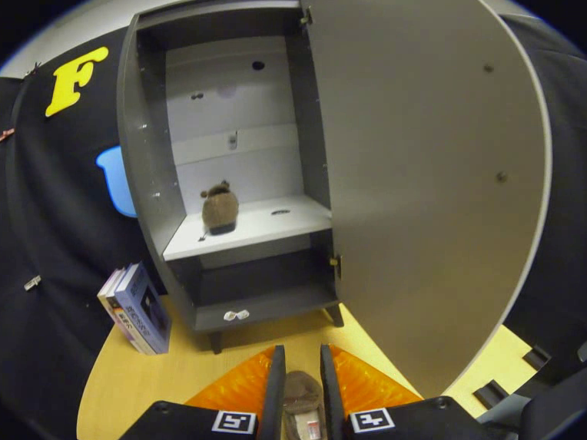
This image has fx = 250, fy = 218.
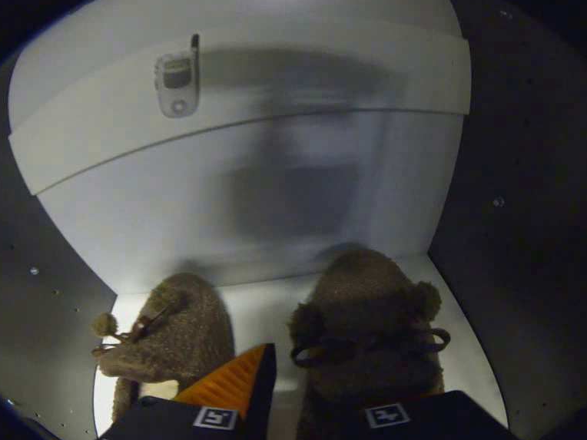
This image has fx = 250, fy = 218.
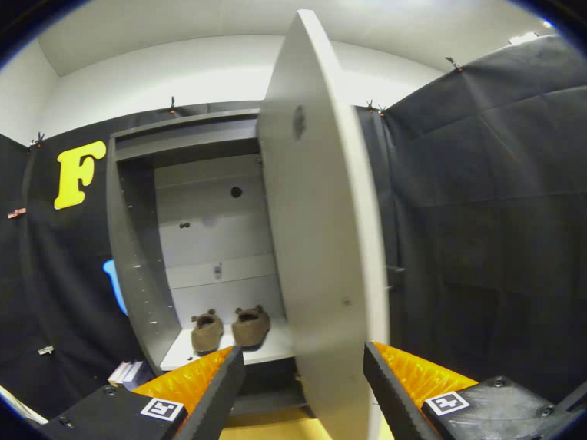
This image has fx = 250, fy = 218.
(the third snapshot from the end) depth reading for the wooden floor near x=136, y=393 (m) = 0.348
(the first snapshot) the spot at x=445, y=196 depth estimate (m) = 0.193
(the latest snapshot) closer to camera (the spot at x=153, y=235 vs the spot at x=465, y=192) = spot at x=153, y=235
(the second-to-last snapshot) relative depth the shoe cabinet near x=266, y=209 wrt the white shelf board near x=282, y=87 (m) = 0.055
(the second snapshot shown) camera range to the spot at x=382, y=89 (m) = 0.122
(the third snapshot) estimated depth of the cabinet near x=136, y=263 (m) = 0.501
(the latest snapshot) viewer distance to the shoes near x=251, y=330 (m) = 0.528
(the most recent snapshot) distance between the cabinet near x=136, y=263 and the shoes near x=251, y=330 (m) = 0.329
